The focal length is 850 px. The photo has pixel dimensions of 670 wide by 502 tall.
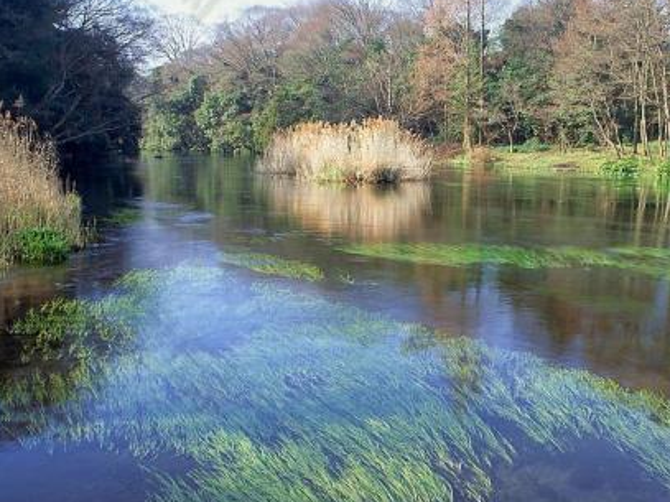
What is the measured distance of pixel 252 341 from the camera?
242 inches

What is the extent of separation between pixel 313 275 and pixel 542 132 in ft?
113

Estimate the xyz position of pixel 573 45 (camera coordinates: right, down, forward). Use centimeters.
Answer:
(955, -823, 3360)

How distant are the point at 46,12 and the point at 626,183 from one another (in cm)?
1862

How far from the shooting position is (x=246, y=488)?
12.2ft

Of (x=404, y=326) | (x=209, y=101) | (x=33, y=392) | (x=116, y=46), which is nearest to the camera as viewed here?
(x=33, y=392)

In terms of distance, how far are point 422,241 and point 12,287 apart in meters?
5.55

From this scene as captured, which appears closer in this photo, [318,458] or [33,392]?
[318,458]

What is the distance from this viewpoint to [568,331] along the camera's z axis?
6.47 m

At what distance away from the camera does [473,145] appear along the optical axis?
4022 centimetres

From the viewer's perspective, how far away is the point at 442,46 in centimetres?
4126

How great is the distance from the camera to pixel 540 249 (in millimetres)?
10947

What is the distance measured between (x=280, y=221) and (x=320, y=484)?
10.8 metres

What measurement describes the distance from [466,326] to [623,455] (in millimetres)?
2678

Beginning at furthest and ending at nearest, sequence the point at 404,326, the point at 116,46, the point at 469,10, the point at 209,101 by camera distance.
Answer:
1. the point at 209,101
2. the point at 469,10
3. the point at 116,46
4. the point at 404,326

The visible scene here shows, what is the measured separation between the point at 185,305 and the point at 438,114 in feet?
125

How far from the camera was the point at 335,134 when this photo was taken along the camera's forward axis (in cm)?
2518

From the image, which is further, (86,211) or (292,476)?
(86,211)

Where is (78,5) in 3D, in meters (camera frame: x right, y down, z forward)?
(-9.78, -9.36, 33.39)

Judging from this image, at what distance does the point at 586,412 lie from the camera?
15.2 feet

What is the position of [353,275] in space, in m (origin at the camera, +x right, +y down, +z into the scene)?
(0.19, 0.26, 8.96)

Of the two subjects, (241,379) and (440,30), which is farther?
(440,30)

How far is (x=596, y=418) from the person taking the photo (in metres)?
4.52
